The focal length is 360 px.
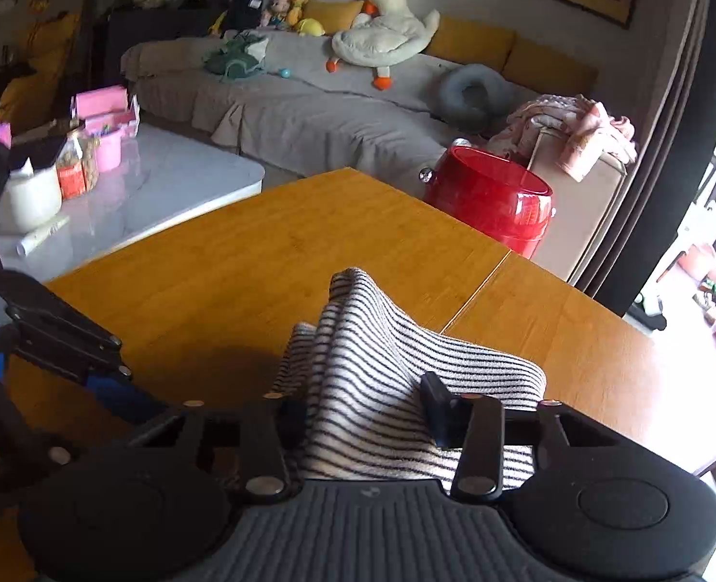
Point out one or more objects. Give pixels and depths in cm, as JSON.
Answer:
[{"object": "red pot", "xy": [492, 200], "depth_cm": 58.7}, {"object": "striped garment", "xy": [366, 354], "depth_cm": 12.9}, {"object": "plush duck", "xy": [386, 31], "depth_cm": 140.3}, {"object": "white side table", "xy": [140, 190], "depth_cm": 60.9}]

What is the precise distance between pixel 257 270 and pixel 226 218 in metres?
0.094

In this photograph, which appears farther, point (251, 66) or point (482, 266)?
point (251, 66)

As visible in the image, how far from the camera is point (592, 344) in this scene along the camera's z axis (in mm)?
311

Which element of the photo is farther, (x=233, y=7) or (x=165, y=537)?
(x=233, y=7)

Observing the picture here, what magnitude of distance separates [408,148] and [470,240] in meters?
0.678

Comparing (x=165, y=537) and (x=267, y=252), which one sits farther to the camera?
(x=267, y=252)

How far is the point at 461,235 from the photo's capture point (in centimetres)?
42.6

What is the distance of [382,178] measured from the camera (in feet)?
3.391

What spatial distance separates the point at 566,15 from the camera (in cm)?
105.2

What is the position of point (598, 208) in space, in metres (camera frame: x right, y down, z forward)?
(0.592, -0.206, 0.729)

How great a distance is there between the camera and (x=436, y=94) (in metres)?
1.362

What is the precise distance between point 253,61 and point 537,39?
4.794 feet

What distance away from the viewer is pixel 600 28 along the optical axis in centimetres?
99.3

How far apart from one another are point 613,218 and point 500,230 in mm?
581

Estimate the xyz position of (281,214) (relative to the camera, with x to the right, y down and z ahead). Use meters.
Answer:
(-0.085, -0.085, 0.385)

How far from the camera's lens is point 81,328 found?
13.9 cm

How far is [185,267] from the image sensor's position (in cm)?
28.7
